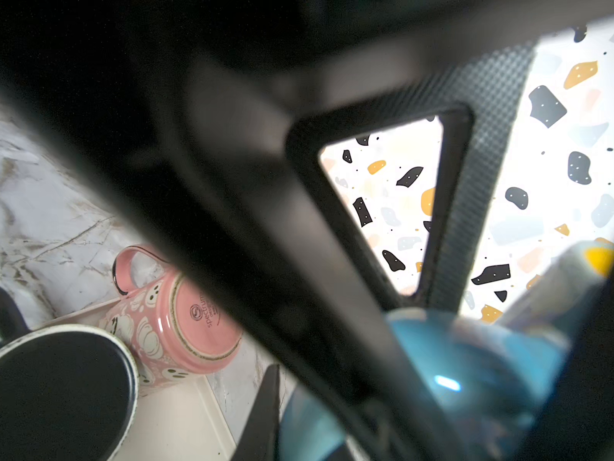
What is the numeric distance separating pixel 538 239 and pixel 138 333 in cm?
56.7

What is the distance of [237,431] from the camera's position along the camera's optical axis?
0.310 m

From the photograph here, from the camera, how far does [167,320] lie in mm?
173

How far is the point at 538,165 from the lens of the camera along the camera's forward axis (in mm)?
430

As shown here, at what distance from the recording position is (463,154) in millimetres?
63

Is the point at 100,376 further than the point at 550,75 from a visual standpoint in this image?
No

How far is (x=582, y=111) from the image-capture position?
0.404m

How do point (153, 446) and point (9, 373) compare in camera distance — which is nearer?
point (9, 373)

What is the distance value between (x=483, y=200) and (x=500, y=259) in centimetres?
49.7

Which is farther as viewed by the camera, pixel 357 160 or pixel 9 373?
pixel 357 160

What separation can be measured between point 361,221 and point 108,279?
0.424 meters

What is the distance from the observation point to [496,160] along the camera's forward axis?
0.208 feet

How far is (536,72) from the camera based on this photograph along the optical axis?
412mm

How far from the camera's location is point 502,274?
18.49 inches

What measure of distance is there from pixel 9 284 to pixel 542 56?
0.693 metres

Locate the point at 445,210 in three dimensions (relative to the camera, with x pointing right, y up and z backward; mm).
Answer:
(35, 5, -67)

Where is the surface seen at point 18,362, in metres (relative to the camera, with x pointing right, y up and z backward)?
(-0.146, -0.062, -0.122)

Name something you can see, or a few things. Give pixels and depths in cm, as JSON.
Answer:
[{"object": "pink mug", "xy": [184, 319], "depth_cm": 18.4}, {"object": "black mug", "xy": [44, 399], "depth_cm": 12.6}]
